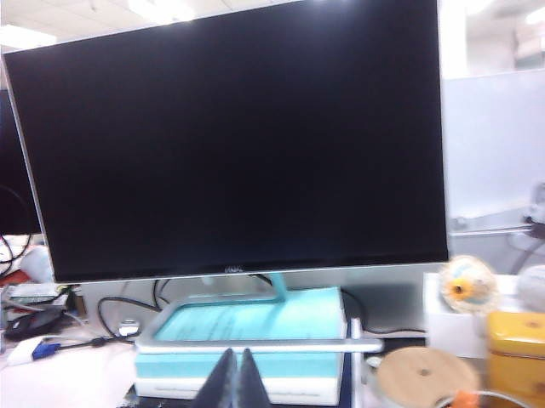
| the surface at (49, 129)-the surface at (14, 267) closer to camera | The surface at (49, 129). |
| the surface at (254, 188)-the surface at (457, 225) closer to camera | The surface at (254, 188). |
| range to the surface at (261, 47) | 44 cm. |
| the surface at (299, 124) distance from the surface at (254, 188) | 9 cm. |
